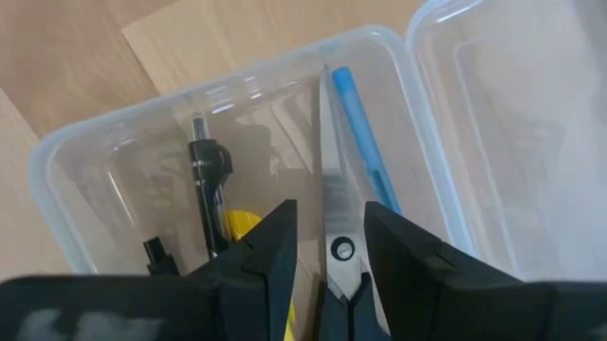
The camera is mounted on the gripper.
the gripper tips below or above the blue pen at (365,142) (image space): Below
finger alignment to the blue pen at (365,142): Right: 1.9 centimetres / up: 1.8 centimetres
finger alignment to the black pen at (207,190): Left: 4.9 centimetres / up: 0.5 centimetres
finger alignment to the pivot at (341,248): Right: 0.8 centimetres / down: 2.7 centimetres
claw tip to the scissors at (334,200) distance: 3.2 centimetres
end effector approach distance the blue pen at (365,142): 4.3 centimetres
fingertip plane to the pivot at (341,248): 2.4 centimetres
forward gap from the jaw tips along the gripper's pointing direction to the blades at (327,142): 3.9 centimetres
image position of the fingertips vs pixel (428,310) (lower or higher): Higher
